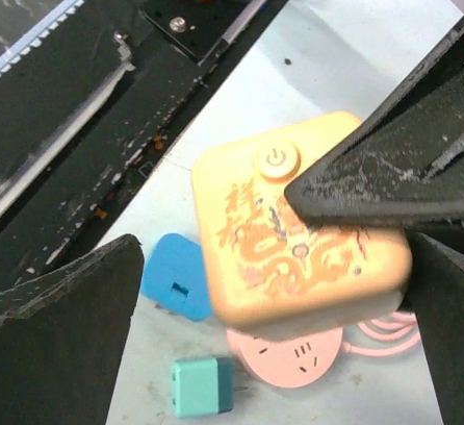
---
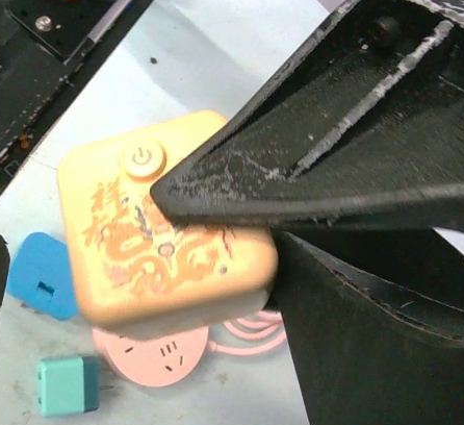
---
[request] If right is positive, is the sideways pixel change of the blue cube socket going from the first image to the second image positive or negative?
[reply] negative
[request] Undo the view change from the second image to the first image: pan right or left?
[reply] right
